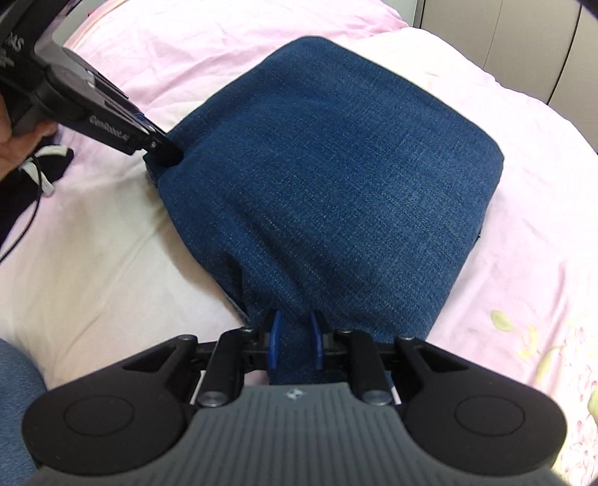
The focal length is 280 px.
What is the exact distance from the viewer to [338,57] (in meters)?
0.216

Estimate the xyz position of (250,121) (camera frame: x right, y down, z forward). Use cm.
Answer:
(-3.7, -10.5, 20.4)

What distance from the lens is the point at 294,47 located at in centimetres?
22.4

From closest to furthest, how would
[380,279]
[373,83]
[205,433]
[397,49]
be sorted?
[205,433] < [380,279] < [373,83] < [397,49]

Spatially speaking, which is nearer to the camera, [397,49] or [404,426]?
[404,426]

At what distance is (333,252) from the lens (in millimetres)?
153

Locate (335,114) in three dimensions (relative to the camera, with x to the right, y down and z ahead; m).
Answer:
(0.030, -0.107, 0.196)

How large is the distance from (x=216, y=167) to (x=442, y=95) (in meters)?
0.333

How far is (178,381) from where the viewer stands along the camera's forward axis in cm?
6.7

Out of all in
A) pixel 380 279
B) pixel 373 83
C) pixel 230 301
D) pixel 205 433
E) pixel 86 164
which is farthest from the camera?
pixel 86 164

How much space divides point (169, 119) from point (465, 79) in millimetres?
466

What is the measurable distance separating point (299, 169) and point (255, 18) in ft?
1.326

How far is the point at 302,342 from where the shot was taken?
0.133 meters

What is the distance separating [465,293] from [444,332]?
3.7cm

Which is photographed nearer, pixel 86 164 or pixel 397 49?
pixel 86 164

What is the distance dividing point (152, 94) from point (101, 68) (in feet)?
0.444

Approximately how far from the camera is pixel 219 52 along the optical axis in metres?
0.318

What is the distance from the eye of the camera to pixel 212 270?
173mm

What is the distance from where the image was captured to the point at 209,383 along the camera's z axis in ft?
0.208

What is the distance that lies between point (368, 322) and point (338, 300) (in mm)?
19

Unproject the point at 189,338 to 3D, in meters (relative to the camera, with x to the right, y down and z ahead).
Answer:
(-0.037, 0.029, 0.088)

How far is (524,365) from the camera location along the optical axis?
143 millimetres

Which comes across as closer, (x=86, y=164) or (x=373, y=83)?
(x=373, y=83)
